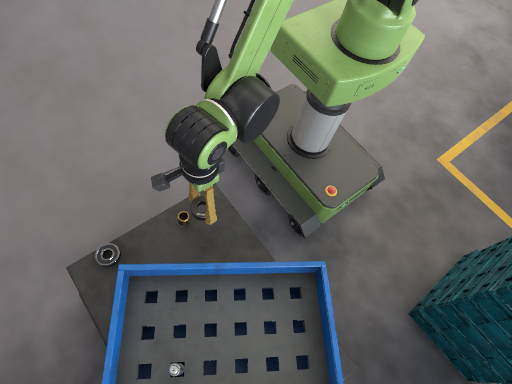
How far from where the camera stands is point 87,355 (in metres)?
1.15

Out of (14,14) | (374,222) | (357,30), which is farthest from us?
(14,14)

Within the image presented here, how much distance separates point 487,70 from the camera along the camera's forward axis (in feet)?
7.06

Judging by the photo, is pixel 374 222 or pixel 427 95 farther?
pixel 427 95

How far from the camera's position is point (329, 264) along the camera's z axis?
1.41 meters

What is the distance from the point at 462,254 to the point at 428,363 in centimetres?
52.2

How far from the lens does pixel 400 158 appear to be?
1721 millimetres

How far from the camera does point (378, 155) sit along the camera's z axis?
1.71m

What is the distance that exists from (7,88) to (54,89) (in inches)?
8.47

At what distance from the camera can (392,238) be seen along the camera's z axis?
1499mm

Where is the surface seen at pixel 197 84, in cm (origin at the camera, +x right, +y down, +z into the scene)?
(-31.8, -58.4, 179.2)

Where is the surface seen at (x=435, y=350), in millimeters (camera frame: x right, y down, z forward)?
(703, 621, 1293)

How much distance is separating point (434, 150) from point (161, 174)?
1.67 meters

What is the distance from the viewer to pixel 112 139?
5.135 ft

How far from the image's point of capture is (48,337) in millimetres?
1157

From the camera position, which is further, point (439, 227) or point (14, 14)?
point (14, 14)

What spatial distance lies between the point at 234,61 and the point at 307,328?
1.732 feet

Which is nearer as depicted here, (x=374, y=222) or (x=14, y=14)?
(x=374, y=222)

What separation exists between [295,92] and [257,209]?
1.851ft

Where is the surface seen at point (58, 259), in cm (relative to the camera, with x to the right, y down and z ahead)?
(-76.7, 26.2, 128.2)

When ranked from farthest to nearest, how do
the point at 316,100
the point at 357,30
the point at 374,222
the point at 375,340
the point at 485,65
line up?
the point at 485,65 > the point at 374,222 > the point at 375,340 > the point at 316,100 > the point at 357,30

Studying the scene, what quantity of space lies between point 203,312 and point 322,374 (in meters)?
0.26

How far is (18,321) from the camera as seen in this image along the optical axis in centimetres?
116.8
